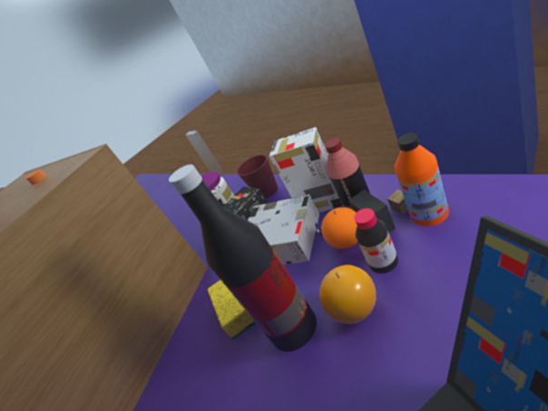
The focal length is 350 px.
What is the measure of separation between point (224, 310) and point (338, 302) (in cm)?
20.9

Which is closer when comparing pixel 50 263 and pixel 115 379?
pixel 50 263

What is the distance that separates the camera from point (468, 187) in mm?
595

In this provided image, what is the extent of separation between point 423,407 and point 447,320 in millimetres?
114

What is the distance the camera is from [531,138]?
1559mm

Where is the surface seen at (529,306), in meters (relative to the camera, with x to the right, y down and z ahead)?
(0.210, 0.083, 0.280)

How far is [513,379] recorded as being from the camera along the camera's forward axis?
30.8cm

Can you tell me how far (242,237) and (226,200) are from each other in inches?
14.96

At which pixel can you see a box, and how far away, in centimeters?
(305, 168), 67.2 centimeters

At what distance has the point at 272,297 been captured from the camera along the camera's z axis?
0.463m

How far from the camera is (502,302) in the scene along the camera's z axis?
0.993 ft

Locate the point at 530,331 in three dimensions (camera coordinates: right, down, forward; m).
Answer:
(0.212, 0.105, 0.284)

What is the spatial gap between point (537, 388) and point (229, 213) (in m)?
0.338

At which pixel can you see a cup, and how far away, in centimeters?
(258, 176), 83.0 centimeters

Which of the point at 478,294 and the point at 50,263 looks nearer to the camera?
the point at 478,294

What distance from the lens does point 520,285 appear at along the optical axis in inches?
11.19

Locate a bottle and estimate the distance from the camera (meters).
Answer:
(420, 183), 0.521 meters

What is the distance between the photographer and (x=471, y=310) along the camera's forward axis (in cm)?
33.6

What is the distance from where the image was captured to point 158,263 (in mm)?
662
